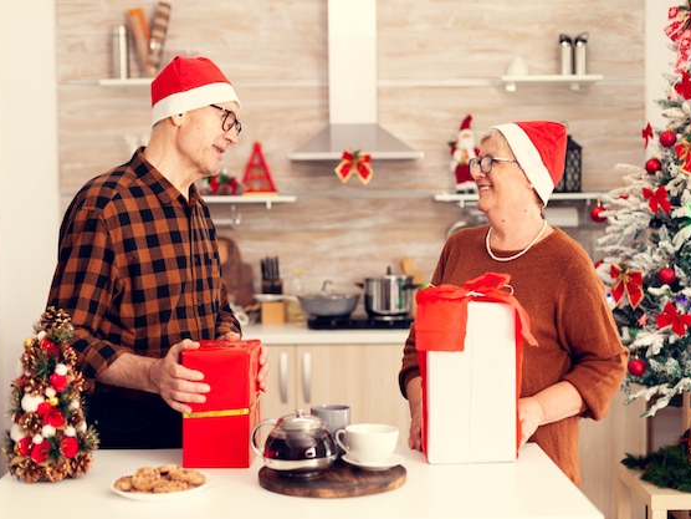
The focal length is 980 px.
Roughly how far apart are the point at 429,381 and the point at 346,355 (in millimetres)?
2313

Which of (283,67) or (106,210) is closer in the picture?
(106,210)

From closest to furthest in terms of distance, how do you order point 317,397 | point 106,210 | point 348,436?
point 348,436 → point 106,210 → point 317,397

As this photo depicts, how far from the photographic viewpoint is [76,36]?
4774 mm

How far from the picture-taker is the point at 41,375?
195 cm

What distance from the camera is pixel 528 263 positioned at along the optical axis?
2.33 meters

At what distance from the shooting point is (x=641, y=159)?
4.79 m

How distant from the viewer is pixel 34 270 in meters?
4.70

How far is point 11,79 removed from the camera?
4708mm

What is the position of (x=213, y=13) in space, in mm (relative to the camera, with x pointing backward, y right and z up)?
(-4780, -641, 1192)

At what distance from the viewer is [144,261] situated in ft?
7.83

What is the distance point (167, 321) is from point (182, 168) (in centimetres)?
40

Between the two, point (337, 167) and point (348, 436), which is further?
point (337, 167)

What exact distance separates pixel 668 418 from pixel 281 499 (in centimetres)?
333

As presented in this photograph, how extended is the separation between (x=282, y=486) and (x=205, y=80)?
3.83 feet

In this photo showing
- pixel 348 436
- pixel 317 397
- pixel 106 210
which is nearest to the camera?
pixel 348 436

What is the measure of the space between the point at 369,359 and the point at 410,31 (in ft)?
5.34

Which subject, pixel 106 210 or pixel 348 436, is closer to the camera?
pixel 348 436

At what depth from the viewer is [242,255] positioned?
4.87m

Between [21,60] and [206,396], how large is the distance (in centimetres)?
324

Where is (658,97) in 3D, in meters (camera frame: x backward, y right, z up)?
(-4.72, 1.51, 0.78)

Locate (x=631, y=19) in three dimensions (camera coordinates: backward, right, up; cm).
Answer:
(-475, 139, 116)

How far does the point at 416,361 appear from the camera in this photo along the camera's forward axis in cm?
242
